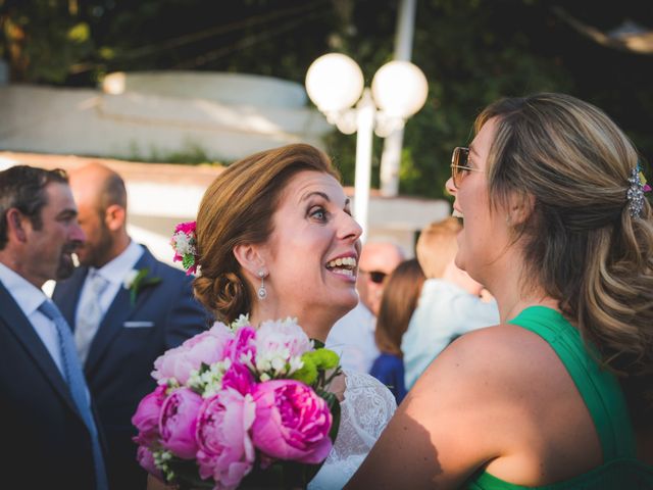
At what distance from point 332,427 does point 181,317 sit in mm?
2922

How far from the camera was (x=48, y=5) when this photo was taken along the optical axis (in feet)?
35.6

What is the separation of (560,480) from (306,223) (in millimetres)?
1457

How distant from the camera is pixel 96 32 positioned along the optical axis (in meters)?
13.1

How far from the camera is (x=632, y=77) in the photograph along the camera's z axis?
13453mm

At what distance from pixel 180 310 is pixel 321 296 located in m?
2.06

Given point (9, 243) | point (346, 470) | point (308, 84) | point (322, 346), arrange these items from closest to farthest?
1. point (322, 346)
2. point (346, 470)
3. point (9, 243)
4. point (308, 84)

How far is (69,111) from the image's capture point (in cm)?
1086

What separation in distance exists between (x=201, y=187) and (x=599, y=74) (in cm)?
901

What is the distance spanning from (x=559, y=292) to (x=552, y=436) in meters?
0.40

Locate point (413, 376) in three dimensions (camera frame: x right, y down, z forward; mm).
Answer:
(573, 861, 4691)

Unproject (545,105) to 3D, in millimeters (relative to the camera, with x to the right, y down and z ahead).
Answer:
(622, -396, 2031)

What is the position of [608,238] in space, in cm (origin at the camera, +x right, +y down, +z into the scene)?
(77, -2, 196)

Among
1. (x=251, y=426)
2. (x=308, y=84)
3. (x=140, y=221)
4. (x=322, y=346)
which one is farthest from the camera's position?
(x=140, y=221)

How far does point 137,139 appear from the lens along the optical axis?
10781mm

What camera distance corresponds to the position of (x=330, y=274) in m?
2.82

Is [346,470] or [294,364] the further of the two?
[346,470]

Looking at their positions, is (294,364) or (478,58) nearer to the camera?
(294,364)

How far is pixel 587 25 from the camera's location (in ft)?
45.0

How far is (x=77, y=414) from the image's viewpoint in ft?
11.6

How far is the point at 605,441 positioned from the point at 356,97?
5.52 metres

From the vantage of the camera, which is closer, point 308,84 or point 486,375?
point 486,375

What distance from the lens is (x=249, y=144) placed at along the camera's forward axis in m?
11.2
